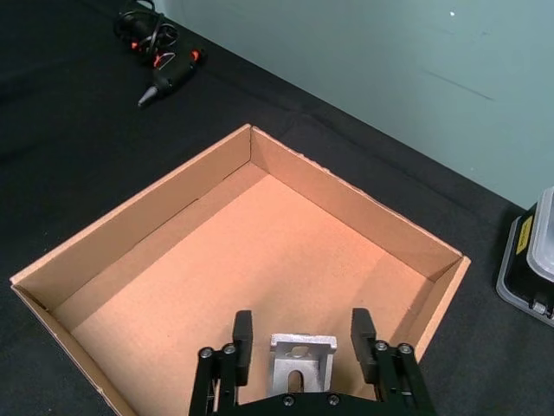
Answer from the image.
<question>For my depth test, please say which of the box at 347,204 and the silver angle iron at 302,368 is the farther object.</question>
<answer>box</answer>
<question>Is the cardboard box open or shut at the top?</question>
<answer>Open</answer>
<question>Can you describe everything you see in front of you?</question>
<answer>My black gripper fingers are over a shallow cardboard box, with a silver metal bracket between them. The box rests on a black cloth next to a pale blue-green surface. A black and orange tool with a cord lies at the upper left, and a black case with a clear lid and a yellow label is at the right edge.</answer>
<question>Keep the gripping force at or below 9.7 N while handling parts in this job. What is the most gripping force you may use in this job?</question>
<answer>I may use at most 9.7 N of gripping force.</answer>
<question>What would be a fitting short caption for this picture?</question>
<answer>Metal bracket in a cardboard box</answer>
